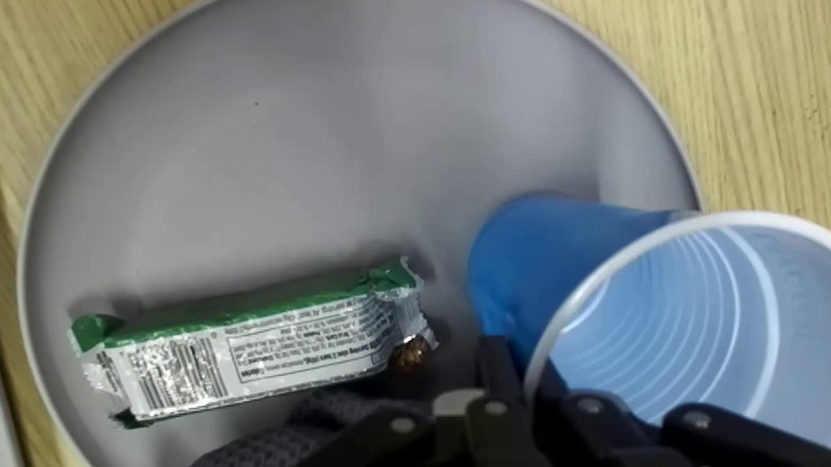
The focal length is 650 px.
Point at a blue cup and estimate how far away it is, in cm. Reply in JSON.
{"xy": [553, 253], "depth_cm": 17.0}
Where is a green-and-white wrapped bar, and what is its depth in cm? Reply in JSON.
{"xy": [250, 339], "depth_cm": 24.0}
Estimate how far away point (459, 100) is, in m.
0.233
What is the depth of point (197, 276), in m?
0.255
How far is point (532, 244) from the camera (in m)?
0.191
